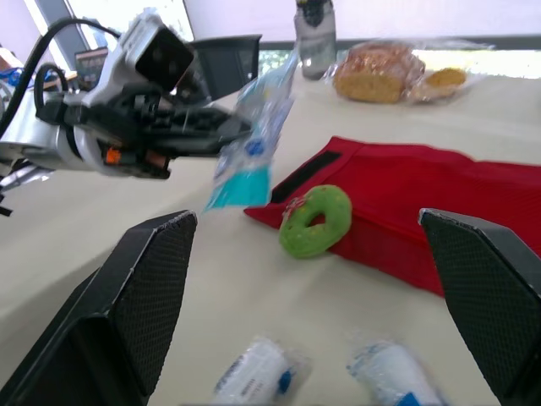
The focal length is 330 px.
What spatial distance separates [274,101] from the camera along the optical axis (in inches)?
7.79

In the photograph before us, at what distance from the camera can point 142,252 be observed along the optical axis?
6.8 cm

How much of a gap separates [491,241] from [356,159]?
0.327m

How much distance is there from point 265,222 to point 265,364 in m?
0.160

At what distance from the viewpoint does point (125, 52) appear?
23.7 cm

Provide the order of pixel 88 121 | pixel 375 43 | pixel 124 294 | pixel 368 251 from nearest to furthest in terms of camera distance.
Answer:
pixel 124 294 → pixel 88 121 → pixel 368 251 → pixel 375 43

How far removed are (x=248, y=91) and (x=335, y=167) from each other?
0.205 metres

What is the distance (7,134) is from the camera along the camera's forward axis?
24.6 centimetres

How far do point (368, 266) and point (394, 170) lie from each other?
0.123m

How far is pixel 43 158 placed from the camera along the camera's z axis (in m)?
0.252

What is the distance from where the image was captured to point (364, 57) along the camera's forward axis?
0.520 m

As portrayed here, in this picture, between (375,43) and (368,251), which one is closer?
(368,251)

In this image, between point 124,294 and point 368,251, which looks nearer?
point 124,294

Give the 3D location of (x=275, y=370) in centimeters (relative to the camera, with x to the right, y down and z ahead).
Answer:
(0.1, 10.0, 19.7)

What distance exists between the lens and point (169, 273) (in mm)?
79

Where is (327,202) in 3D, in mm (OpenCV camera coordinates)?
(49, -1, 293)

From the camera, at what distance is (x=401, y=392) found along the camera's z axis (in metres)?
0.168

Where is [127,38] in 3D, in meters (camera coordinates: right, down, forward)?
(-0.107, -0.122, 0.239)

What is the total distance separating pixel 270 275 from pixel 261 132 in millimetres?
136

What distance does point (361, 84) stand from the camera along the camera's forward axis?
526 mm

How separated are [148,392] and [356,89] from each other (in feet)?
1.794

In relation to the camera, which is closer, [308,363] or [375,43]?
[308,363]

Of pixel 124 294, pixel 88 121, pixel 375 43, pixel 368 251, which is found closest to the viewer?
pixel 124 294
